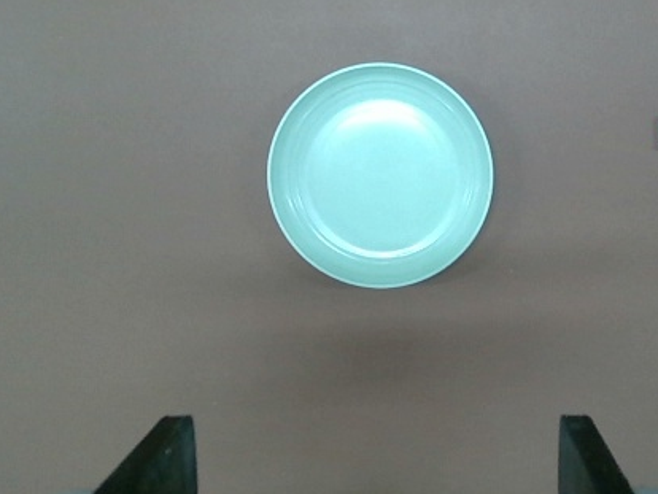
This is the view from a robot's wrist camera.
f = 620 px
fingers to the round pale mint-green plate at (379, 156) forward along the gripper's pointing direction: 40 centimetres
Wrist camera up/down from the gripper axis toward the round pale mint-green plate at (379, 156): up
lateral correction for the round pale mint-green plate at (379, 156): left
